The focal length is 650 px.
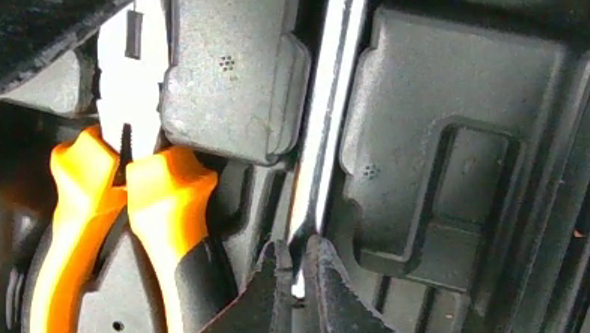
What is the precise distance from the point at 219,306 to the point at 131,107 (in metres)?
0.053

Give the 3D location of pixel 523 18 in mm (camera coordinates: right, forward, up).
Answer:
(46, 131, 30)

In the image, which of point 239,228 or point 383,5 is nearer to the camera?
point 383,5

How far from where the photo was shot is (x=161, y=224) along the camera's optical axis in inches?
6.03

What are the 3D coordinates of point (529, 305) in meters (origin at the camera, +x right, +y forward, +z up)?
(0.048, 0.130, -0.028)

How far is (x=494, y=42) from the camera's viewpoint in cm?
12.5

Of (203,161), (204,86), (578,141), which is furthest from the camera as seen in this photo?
(203,161)

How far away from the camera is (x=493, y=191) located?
138mm

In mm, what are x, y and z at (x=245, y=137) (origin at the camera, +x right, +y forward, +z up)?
(-11, 143, 6)

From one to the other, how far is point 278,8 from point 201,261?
0.064 meters

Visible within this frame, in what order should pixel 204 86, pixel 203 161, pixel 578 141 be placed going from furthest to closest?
1. pixel 203 161
2. pixel 204 86
3. pixel 578 141

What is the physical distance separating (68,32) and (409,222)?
83mm

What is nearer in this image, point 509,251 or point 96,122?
point 509,251

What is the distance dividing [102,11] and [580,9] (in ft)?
0.298

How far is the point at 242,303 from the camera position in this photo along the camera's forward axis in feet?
0.336

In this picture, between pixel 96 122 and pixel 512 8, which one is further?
pixel 96 122

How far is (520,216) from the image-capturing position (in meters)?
0.130

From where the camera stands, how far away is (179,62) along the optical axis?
14.3cm

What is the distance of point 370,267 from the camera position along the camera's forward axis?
14.9 cm

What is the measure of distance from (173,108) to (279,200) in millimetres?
36

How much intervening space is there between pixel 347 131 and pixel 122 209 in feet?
0.206

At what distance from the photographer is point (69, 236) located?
163mm

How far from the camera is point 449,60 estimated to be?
5.05 inches
